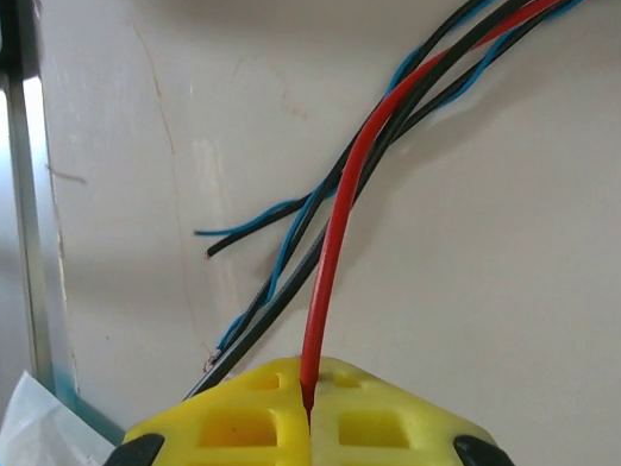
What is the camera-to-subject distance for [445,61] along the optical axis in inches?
6.02

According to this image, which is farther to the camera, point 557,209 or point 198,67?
point 198,67

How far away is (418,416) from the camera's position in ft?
0.231

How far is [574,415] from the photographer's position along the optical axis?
0.147m

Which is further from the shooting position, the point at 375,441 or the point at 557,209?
the point at 557,209

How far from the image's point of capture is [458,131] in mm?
159

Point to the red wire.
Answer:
(334, 252)

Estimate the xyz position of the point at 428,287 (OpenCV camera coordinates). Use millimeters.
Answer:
(40, 18, 159)

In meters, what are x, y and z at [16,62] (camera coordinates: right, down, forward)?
(-0.130, -0.075, 0.200)

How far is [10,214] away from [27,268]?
0.99 inches

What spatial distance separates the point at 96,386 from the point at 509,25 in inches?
7.89

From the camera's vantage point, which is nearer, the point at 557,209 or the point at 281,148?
the point at 557,209

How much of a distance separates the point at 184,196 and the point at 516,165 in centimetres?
12.0

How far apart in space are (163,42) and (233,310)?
11.1 centimetres

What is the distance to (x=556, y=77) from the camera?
0.505 ft

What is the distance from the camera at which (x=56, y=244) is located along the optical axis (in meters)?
0.188

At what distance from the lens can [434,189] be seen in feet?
0.525

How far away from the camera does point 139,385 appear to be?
0.585 ft
